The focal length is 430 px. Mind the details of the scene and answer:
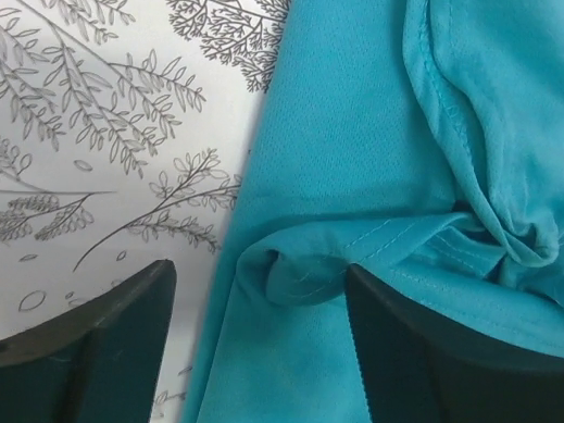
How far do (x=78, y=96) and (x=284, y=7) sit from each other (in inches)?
3.05

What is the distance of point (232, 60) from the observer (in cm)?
15.0

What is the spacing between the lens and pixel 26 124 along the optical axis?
0.132 meters

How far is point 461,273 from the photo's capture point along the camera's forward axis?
0.599ft

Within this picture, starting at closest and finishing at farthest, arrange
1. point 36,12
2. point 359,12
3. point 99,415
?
point 99,415 → point 36,12 → point 359,12

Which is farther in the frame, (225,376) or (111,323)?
(225,376)

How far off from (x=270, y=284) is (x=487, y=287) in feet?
0.312

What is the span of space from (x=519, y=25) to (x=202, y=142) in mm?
125

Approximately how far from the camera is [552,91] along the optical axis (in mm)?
173

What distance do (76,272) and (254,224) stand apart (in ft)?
0.214

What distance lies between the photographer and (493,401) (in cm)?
5.5

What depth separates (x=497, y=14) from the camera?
16.1 centimetres

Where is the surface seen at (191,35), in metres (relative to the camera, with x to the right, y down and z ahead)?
(-0.031, -0.060, 0.144)

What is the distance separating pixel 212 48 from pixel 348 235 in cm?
8.2

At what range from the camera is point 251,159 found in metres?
0.156

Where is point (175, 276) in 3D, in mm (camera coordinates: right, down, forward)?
(-39, 24, 154)

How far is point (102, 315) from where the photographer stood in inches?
3.60

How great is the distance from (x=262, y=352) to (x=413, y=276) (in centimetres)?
6.7

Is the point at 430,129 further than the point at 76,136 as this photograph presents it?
Yes

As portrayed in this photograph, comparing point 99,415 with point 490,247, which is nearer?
point 99,415

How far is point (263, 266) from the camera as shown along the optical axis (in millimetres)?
157

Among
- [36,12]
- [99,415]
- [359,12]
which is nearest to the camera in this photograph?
[99,415]

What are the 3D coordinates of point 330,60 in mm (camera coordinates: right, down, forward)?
(18, -55, 156)
